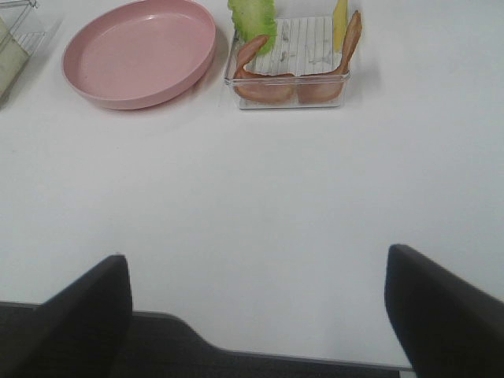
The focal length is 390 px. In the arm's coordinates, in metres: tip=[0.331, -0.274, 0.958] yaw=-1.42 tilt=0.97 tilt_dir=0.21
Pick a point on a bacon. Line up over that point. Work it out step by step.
Bacon: pixel (270, 85)
Going straight down, the gripper lands: below the image
Error right in the image ≈ 0.011 m
Error up in the image ≈ 0.270 m
Image right, in the arm's axes = (cos(yaw), sin(yaw)) = (cos(-1.42), sin(-1.42)) = (0.150, -0.989)
Image up, in the arm's axes = (-sin(yaw), cos(yaw)) = (0.989, 0.150)
Move = error right × image right + error up × image up = 0.011 × (0.150, -0.989) + 0.270 × (0.989, 0.150) = (0.269, 0.030) m
Target = tip + move = (0.331, -0.274) + (0.269, 0.030) = (0.600, -0.244) m
Length of the move = √(0.269² + 0.030²) = 0.271 m
Lined up before moving (within 0.02 m)? 0.271 ≥ 0.02, so no
